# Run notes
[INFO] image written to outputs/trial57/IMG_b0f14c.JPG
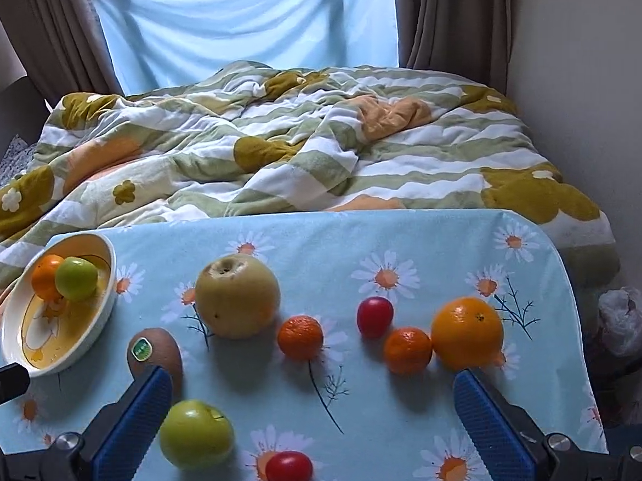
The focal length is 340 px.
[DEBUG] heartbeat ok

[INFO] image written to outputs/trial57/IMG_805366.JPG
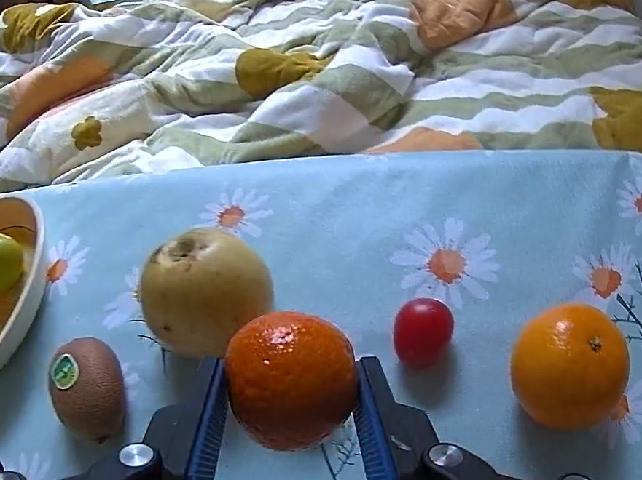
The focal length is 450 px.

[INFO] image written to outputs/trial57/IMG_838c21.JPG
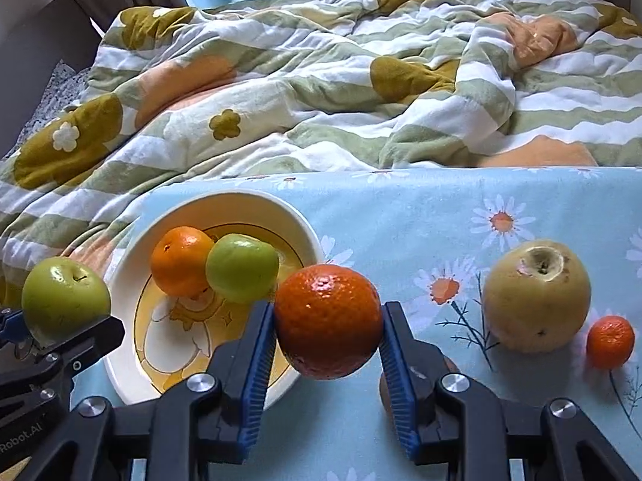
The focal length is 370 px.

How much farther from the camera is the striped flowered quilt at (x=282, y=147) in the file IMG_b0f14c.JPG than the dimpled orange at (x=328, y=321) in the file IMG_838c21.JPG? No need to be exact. 62 centimeters
